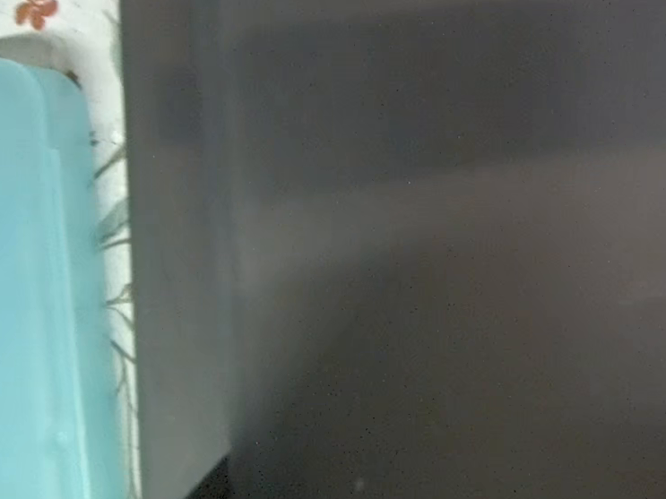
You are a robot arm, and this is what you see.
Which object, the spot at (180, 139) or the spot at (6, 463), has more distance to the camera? spot at (6, 463)
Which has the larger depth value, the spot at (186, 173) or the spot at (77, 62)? spot at (77, 62)
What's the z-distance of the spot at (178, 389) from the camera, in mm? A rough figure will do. 212
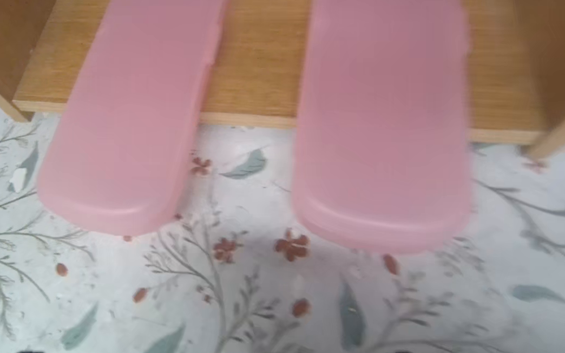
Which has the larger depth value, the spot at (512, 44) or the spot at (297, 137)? spot at (512, 44)
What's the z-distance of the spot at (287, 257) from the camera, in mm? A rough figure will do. 199
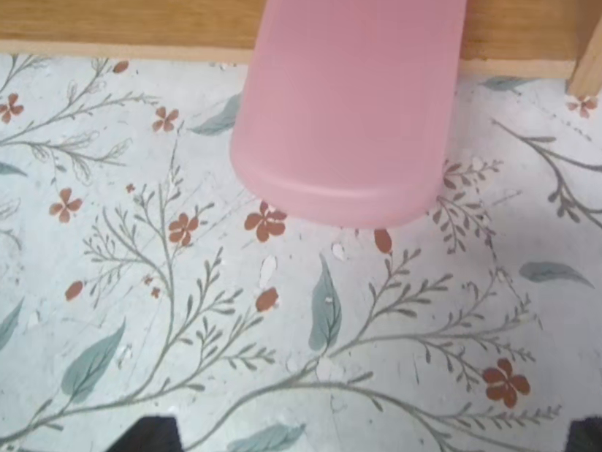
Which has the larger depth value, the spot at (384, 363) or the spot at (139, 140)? spot at (139, 140)
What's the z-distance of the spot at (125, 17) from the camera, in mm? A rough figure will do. 229
